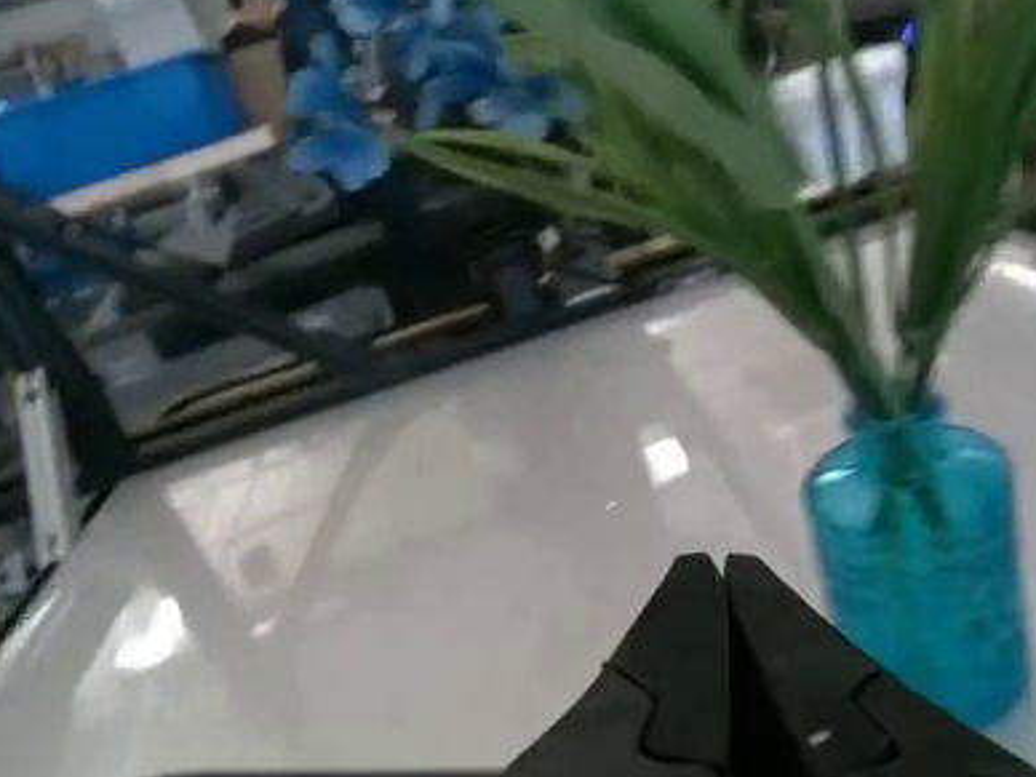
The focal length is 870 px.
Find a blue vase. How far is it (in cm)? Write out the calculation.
Location: (922, 567)
Endpoints: (824, 579), (1019, 563)
Span in the image = √((1019 − 824)² + (579 − 563)²) = 196 px
Actual span ≈ 5.9 cm
Distance = focal length × actual span / span in the image = 870 × 5.9 / 196 = 26.2 cm
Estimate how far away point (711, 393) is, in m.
0.54
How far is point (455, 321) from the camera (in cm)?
75.7
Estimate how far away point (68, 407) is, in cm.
66.5
